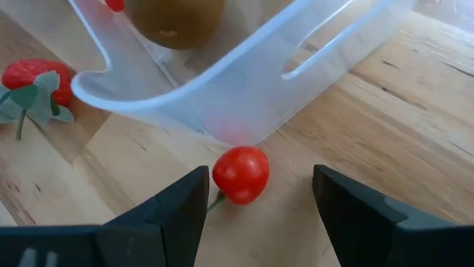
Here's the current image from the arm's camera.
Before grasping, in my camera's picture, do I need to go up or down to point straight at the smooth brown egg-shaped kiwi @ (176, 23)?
up
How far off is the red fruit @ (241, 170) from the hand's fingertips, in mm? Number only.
16
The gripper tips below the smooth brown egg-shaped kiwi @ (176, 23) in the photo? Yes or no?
yes
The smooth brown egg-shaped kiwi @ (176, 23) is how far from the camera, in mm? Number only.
104
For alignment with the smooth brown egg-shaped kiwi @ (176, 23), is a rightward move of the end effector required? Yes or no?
no
